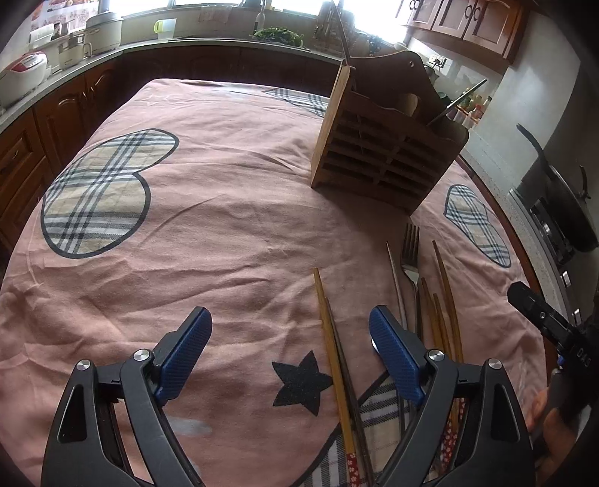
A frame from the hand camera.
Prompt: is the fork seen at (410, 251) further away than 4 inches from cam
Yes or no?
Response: yes

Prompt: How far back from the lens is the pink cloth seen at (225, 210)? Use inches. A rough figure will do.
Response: 8

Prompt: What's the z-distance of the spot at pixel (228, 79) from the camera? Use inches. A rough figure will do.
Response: 39

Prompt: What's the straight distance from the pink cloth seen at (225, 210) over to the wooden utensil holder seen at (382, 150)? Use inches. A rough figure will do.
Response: 6

